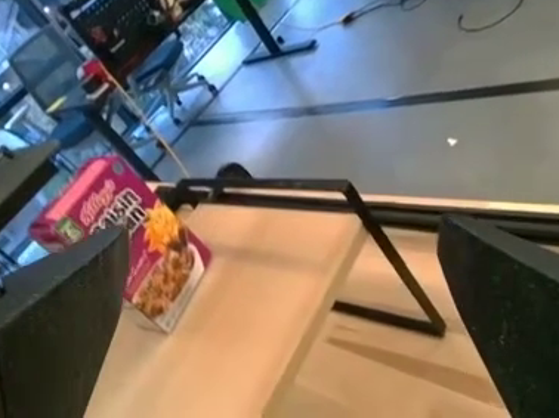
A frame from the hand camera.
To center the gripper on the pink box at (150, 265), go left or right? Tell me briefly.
Should be left.
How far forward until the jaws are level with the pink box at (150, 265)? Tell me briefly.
207 millimeters along the approach axis.
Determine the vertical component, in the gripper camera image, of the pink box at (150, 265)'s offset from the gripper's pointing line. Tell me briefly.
146 millimeters down in the wrist view.
